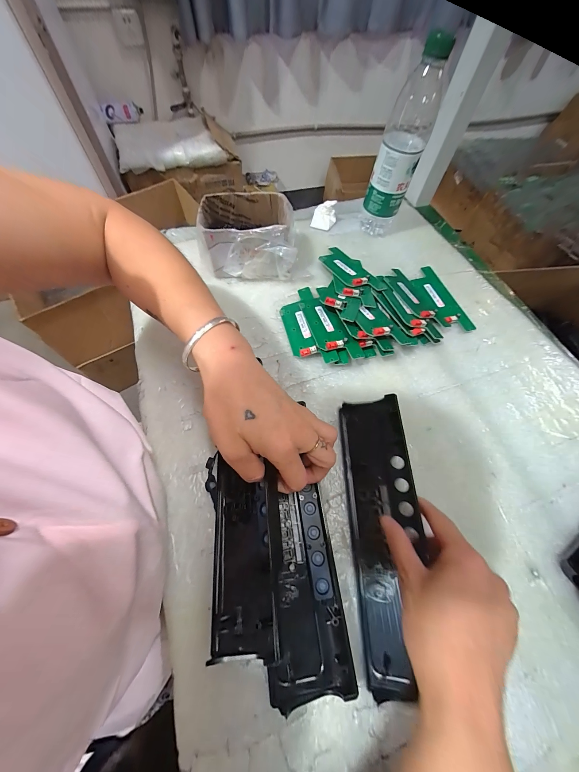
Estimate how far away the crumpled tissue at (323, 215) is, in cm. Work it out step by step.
Edge pixels: (326, 200), (326, 231)
True size: about 5.6 cm
Size in pixels = 231 - 200 = 31 px
Focal length: about 270 px
Distance from the camera = focal length * true size / size in pixels = 270 * 5.6 / 31 = 48.8 cm
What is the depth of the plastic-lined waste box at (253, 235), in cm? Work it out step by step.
Edge pixels: (197, 235), (294, 235)
True size: about 15.0 cm
Size in pixels = 294 - 197 = 97 px
Distance from the camera = focal length * true size / size in pixels = 270 * 15.0 / 97 = 41.8 cm
